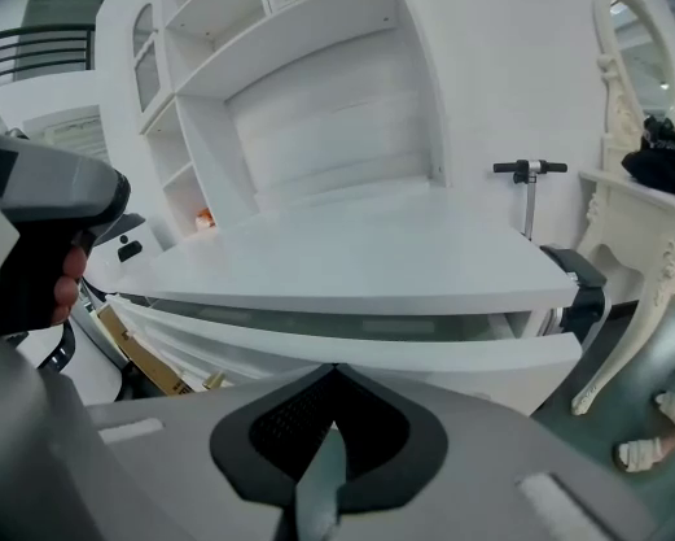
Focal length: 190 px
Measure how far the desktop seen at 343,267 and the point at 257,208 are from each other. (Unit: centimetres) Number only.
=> 75.3
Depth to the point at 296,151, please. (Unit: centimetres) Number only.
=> 63.6
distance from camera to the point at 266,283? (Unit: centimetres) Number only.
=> 16.3
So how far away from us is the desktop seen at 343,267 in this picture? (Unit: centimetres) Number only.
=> 15.7
